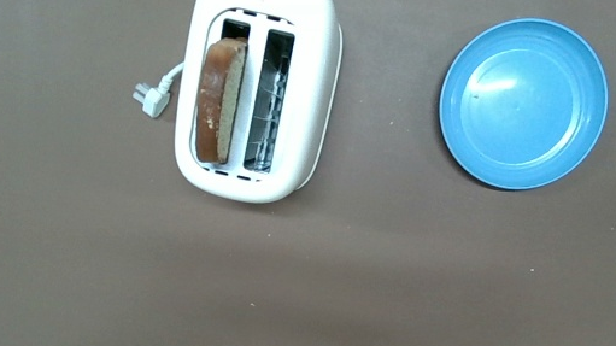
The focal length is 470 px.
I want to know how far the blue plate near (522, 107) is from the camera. 570 millimeters
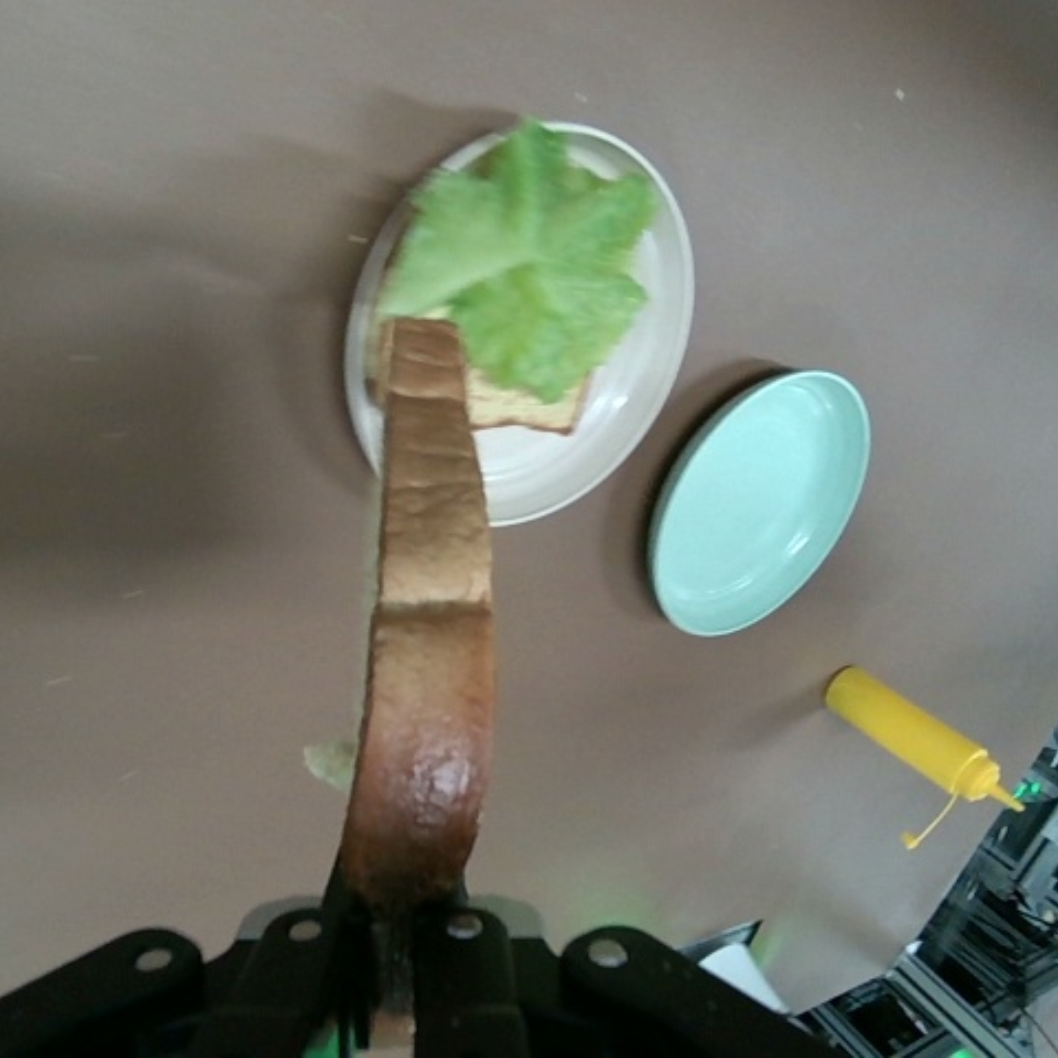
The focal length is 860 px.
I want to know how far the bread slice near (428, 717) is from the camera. 127 millimeters
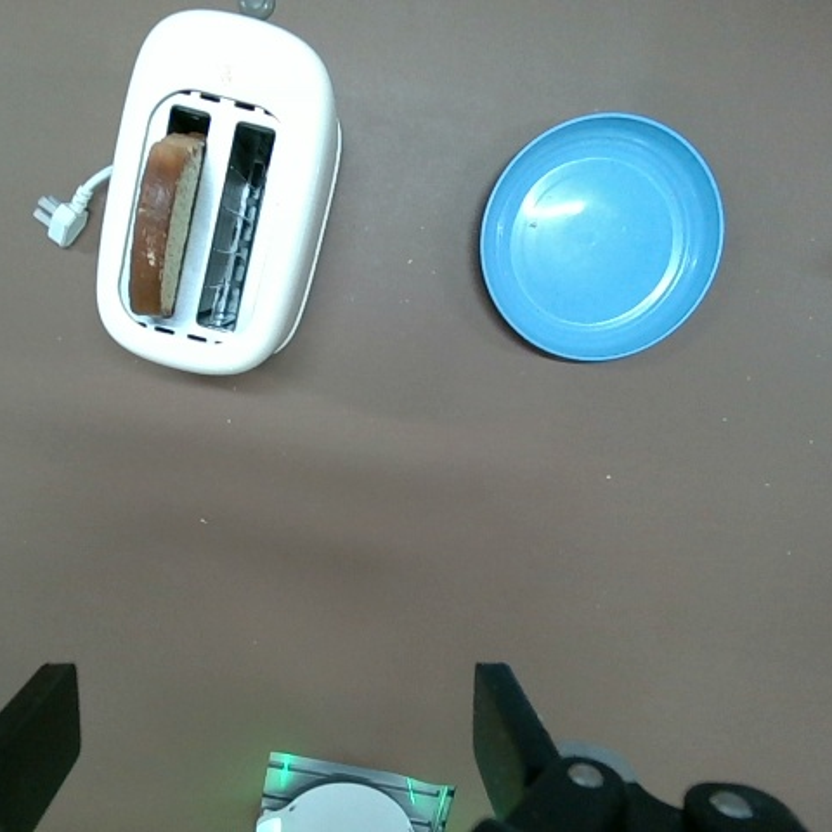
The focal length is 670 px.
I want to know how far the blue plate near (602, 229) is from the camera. 564 millimeters
